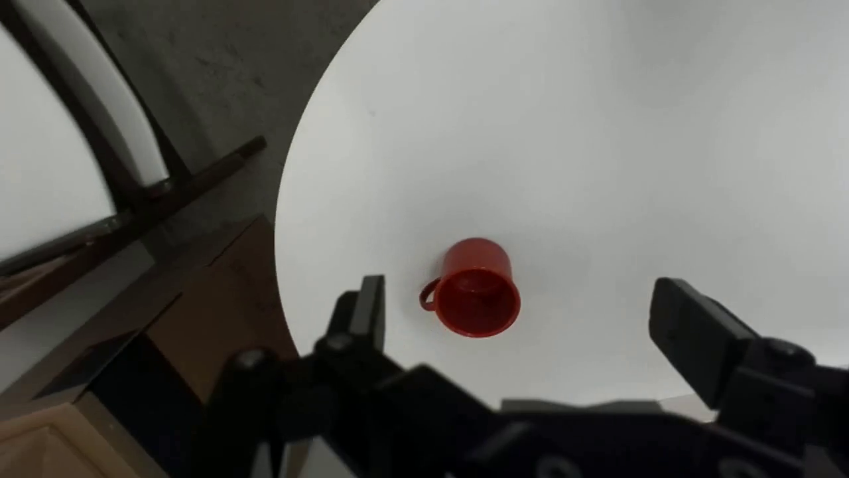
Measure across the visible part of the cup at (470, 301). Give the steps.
Actual size ~ 10.7 cm
Opposite edges: (452, 330), (504, 250)
Size in pixels = sqrt((504 - 452)**2 + (330 - 250)**2) = 95 px
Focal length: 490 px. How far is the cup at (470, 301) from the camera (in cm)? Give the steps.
Depth = focal length * actual size / size in pixels = 490 * 10.7 / 95 = 55.2 cm
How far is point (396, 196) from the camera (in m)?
0.566
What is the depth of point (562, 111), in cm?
49.7
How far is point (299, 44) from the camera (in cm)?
120.5
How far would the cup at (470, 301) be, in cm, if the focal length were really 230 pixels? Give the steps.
Depth = focal length * actual size / size in pixels = 230 * 10.7 / 95 = 25.9 cm
